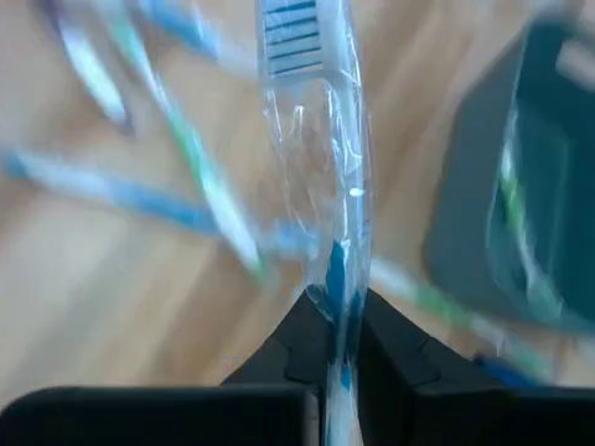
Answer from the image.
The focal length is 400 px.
Query: Would you say the surface at <370, 402> lies more than 20 centimetres from where the camera is? Yes or no?
Result: No
Query: How far into the scene is the surface at <547, 68>, counting from the camera? Use centimeters. Round it. Leave out the unit.
Result: 30
Query: How do the surface at <218, 212> and the surface at <177, 414> compare, which is closer to the camera?
Result: surface at <177, 414>
Query: Report the depth value at the surface at <177, 238>. Use centimeters. Round it. Leave out the unit.
Result: 24
Query: Distance from the surface at <177, 238> to the surface at <370, 402>? Use centimeters. Round it. Leave out the unit.
Result: 18
Query: depth from camera for the surface at <274, 327>
Use centimeters. Round it. Leave out the unit.
Result: 24
Query: Please report the distance between the lens and the surface at <113, 212>. Use centimeters. Round it. Leave out the unit.
Result: 23
Query: Distance from the surface at <274, 327> to the surface at <547, 68>? Use centimeters. Round it. Leave out the unit.
Result: 28
